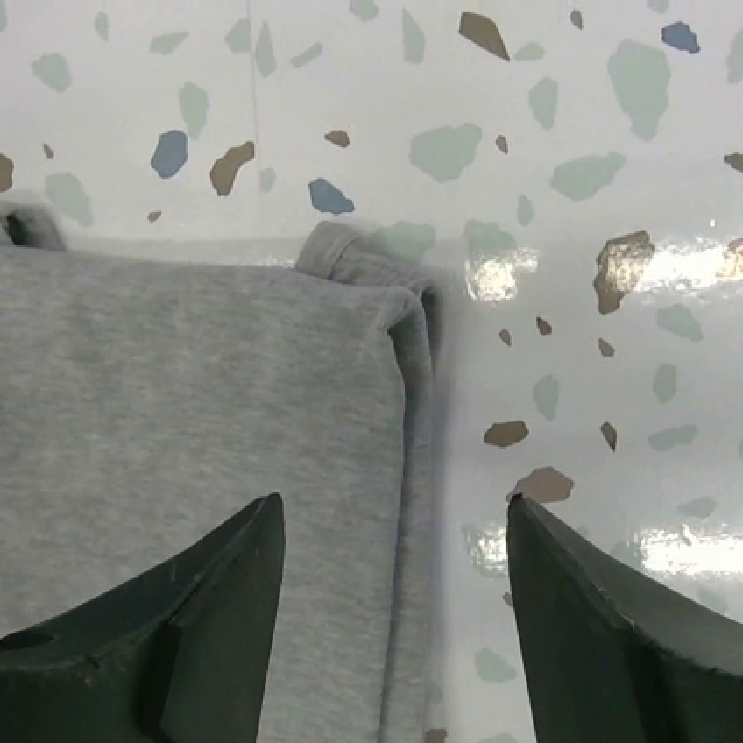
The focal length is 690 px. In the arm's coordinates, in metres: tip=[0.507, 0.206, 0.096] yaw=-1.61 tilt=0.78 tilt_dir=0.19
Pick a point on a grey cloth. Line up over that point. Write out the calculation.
Grey cloth: pixel (63, 412)
Where the gripper would land: (448, 459)
Gap right in the image ≈ -0.129 m
Gap up in the image ≈ 0.015 m
Image right, in the arm's axes = (cos(yaw), sin(yaw)) = (cos(-1.61), sin(-1.61)) = (-0.039, -0.999)
Image up, in the arm's axes = (-sin(yaw), cos(yaw)) = (0.999, -0.039)
Move = gap right · image right + gap up · image up = -0.129 · (-0.039, -0.999) + 0.015 · (0.999, -0.039) = (0.020, 0.128) m
Target = tip + move = (0.507, 0.206) + (0.020, 0.128) = (0.527, 0.334) m
Distance to move = √(0.020² + 0.128²) = 0.130 m
Lined up before the move (within 0.02 m)? 0.130 ≥ 0.02, so no
